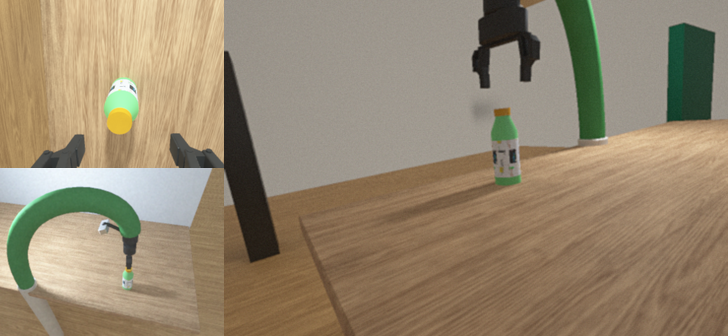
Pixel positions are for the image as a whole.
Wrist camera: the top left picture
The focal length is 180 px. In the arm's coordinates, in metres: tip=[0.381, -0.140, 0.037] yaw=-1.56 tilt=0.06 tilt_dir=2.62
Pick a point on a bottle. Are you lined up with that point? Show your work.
Bottle: pixel (121, 105)
Where the gripper would land: (127, 123)
Error right in the picture ≈ -0.008 m
Error up in the picture ≈ 0.015 m
Picture right, in the arm's axes = (cos(yaw), sin(yaw)) = (cos(-1.56), sin(-1.56)) = (0.011, -1.000)
Picture up, in the arm's axes = (-sin(yaw), cos(yaw)) = (1.000, 0.011)
Move = error right · picture right + error up · picture up = -0.008 · (0.011, -1.000) + 0.015 · (1.000, 0.011) = (0.015, 0.008) m
Target = tip + move = (0.381, -0.140) + (0.015, 0.008) = (0.396, -0.132) m
Distance to move = √(0.015² + 0.008²) = 0.017 m
Lined up (within 0.02 m)? 0.017 < 0.02, so yes
